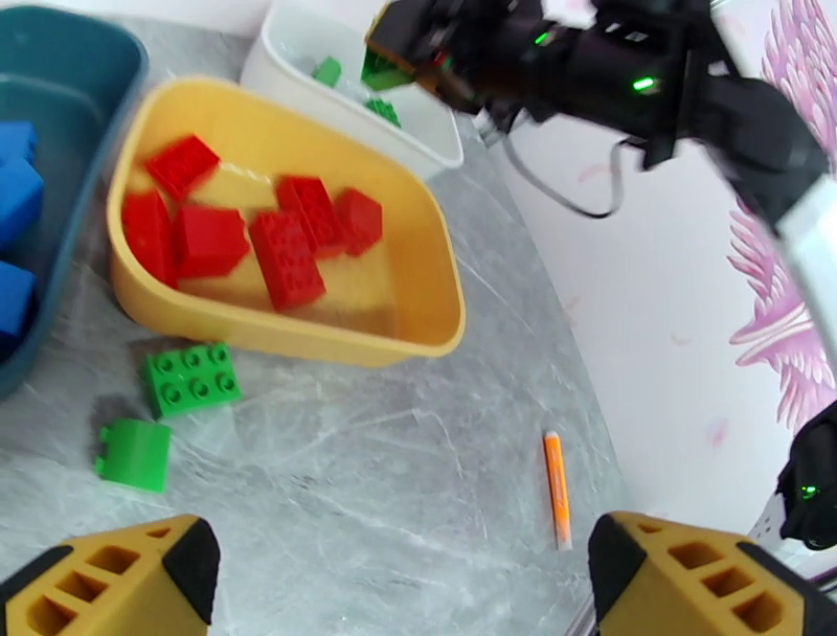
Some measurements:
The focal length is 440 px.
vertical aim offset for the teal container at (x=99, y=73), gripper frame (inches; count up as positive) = 5.8
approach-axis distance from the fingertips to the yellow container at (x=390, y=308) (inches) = 10.3
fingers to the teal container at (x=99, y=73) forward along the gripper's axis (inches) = 7.7
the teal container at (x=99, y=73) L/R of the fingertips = left
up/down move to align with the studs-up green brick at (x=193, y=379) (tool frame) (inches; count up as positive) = -1.3
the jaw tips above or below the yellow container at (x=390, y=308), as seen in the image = below
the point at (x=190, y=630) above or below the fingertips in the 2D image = below
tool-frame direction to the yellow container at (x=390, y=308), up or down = down
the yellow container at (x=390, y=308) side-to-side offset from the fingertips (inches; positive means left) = 0.5
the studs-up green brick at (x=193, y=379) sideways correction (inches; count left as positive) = 4.3
